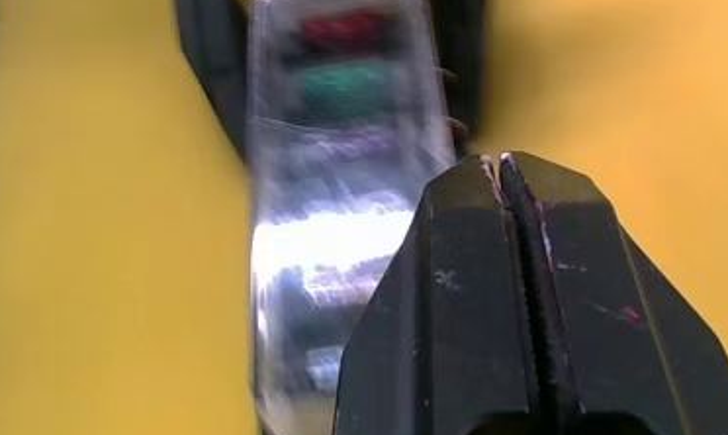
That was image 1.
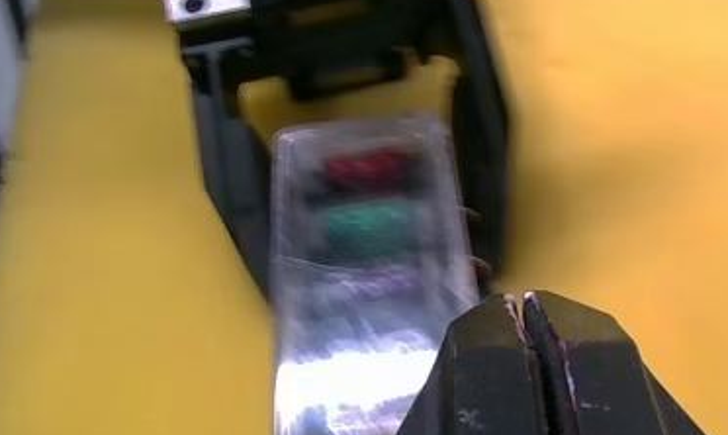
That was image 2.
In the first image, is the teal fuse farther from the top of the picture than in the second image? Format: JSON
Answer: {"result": "no"}
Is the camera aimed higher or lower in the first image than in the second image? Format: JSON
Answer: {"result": "lower"}
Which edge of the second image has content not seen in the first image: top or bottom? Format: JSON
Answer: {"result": "top"}
